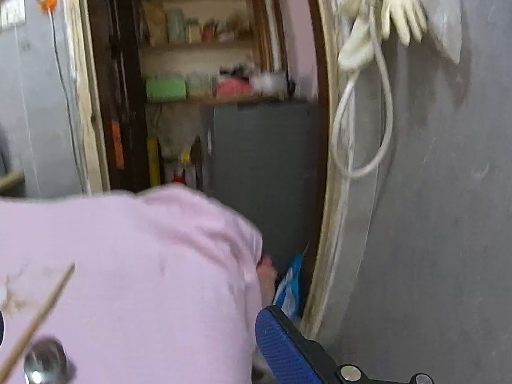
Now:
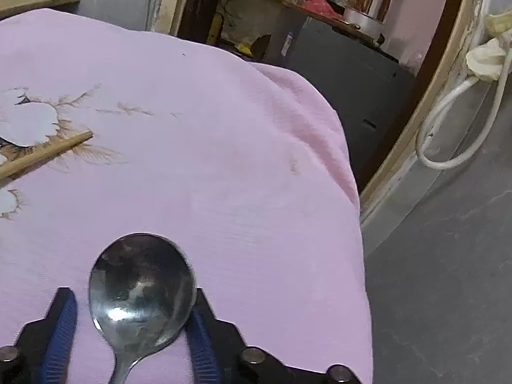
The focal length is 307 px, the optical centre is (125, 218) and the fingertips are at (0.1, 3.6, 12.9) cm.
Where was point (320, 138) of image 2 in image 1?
[194, 235]
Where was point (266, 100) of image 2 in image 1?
[149, 225]
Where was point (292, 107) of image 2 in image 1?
[166, 223]
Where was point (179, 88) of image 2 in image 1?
[84, 243]
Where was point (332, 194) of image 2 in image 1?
[201, 274]
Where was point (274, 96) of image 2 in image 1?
[153, 221]
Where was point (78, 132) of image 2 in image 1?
[19, 299]
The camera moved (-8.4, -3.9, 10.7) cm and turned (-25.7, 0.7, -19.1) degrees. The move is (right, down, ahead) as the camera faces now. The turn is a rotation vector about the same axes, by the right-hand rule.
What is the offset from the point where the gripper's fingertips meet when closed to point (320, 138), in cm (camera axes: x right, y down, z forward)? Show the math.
Match in image 1: (194, 235)
Lens distortion: too large to triangulate
Estimated depth: about 23.2 cm
Right of the camera: about 17.8 cm
Down from the camera: about -7.3 cm
From the fingertips = (right, down, depth) - fingertips = (17.8, -7.3, 23.2) - (0.1, 3.6, 12.9) = (17.7, -10.9, 10.3) cm
Between the fingers? no
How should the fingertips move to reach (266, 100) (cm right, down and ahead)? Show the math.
Match in image 1: (149, 225)
Lens distortion: too large to triangulate
Estimated depth: about 26.5 cm
Right of the camera: about 14.0 cm
Down from the camera: about -11.8 cm
From the fingertips = (right, down, depth) - fingertips = (14.0, -11.8, 26.5) - (0.1, 3.6, 12.9) = (13.9, -15.4, 13.6) cm
Between the fingers? no
